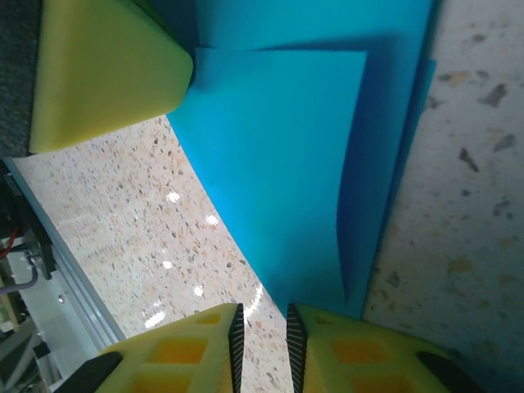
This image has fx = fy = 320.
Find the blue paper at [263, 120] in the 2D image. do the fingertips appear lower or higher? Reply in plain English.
In the 2D image, the fingertips appear lower than the blue paper at [263, 120].
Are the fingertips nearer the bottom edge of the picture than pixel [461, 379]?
No.
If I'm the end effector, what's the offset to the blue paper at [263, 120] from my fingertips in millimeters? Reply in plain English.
To get to the blue paper at [263, 120]: 1 mm left, 55 mm up and 10 mm forward.
